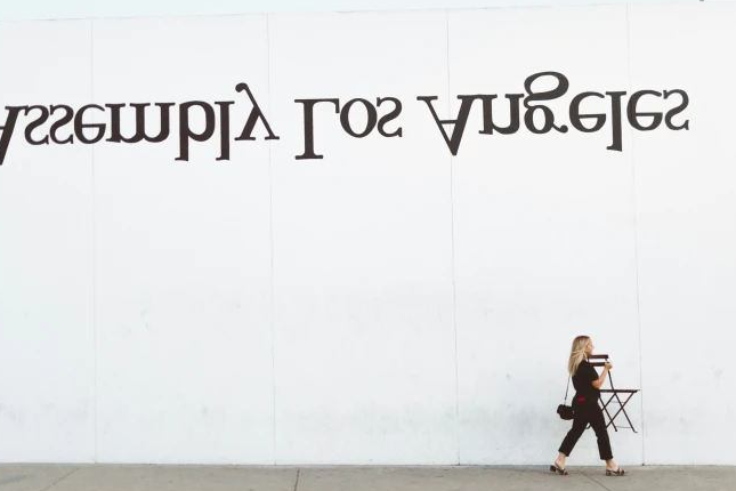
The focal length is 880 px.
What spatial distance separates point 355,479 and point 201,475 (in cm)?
176

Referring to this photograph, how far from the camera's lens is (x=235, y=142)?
11.0 meters

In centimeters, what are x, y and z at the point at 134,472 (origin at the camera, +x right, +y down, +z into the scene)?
(-271, 262, 1012)

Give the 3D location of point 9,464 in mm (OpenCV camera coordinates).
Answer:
(-4335, 2643, 10531)

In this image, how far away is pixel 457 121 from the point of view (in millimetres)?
11056

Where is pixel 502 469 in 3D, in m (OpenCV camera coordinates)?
(1.60, 2.67, 10.55)

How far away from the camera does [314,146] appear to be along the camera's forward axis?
11.0m

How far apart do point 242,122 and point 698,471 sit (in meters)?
6.93

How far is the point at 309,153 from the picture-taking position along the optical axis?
10995 millimetres

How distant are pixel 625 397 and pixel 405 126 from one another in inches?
169

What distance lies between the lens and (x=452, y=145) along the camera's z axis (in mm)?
11028

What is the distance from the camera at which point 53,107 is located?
11.0 meters

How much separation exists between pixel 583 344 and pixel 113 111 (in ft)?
20.9

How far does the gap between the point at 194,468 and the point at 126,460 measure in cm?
94

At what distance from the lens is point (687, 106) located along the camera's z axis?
11.1 m

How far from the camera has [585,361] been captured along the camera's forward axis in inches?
400

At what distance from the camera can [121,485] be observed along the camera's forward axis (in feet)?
30.4

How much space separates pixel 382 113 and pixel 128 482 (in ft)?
17.4
